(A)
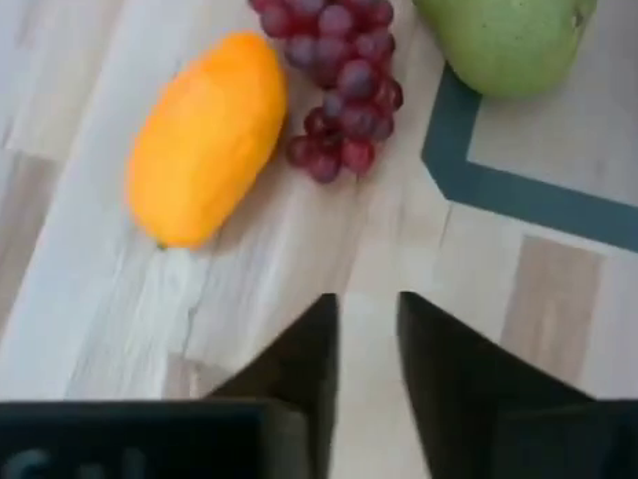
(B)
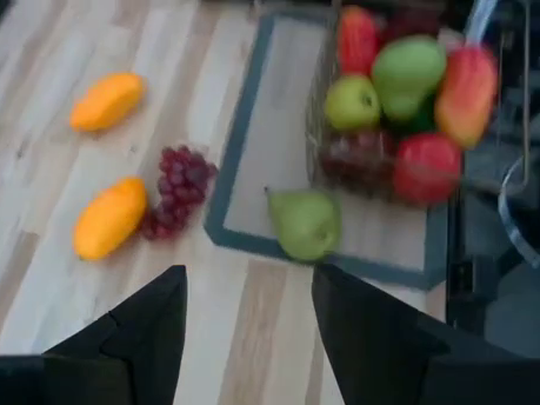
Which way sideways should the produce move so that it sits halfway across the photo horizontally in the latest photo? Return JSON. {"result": "right"}
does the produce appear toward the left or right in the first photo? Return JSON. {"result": "left"}
